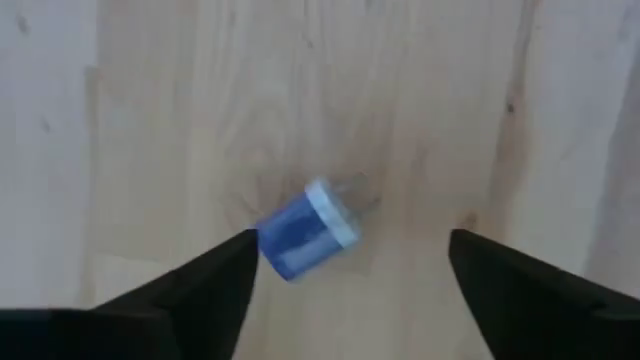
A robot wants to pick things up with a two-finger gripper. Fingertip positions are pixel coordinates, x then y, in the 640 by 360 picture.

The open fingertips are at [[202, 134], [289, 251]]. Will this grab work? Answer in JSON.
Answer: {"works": false, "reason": "finger_hits_object"}

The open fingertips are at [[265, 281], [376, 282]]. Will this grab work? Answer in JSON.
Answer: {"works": false, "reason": "slips"}

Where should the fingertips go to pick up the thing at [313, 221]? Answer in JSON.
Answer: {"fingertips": [[277, 175], [342, 268]]}

